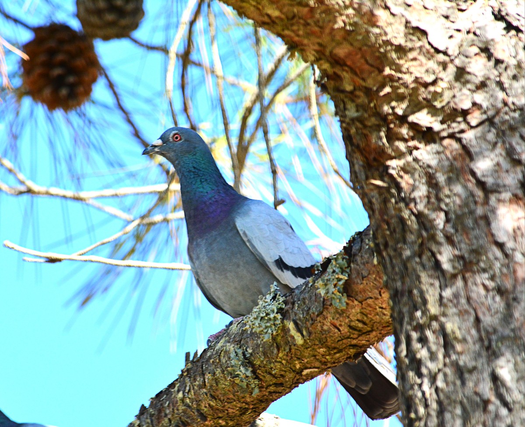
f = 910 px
In the real scene, the thin twig at pixel (92, 259) and the pigeon at pixel (253, 257) are separated by 166mm, point to point.
Depth-wise, of the thin twig at pixel (92, 259) and point (511, 328), the nearer is point (511, 328).
In this image, the depth of the pigeon at pixel (253, 257) is roughly 841mm.
The camera sees the pine cone at pixel (60, 67) at a depth of 799mm.
Comparing how far point (294, 18) and point (295, 324) are from the camera, the nearer is point (294, 18).
The actual distance between the pine cone at pixel (60, 67) and point (511, 328) is close to 493mm.
The range from the camera to point (74, 90) is 817mm.
